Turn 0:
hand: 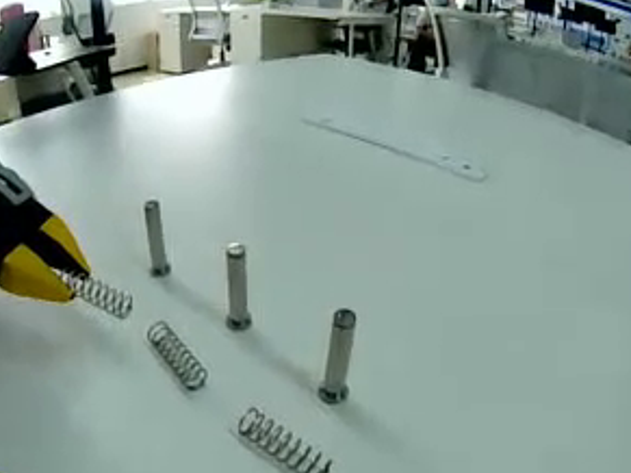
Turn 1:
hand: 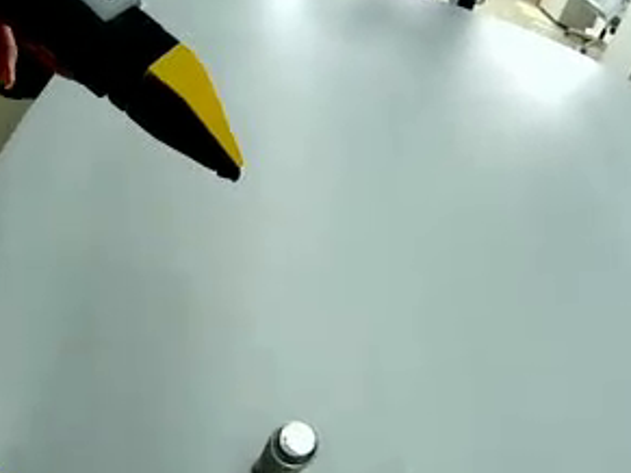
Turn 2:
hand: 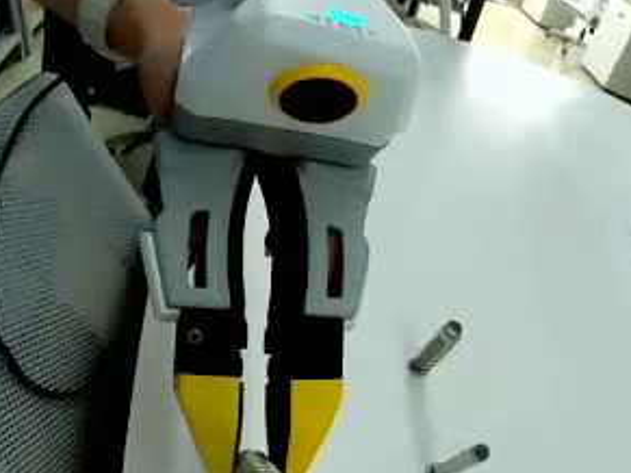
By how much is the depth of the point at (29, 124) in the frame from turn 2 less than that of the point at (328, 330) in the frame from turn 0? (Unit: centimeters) 6.8 cm
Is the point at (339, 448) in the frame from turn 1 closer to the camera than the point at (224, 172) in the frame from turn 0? Yes
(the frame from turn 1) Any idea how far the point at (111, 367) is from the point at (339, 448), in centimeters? 11.0 cm
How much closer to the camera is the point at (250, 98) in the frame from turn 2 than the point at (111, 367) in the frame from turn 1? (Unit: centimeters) 5.9 cm
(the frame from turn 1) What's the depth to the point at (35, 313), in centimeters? 19.4 cm
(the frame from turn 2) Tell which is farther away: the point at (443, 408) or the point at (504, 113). The point at (504, 113)
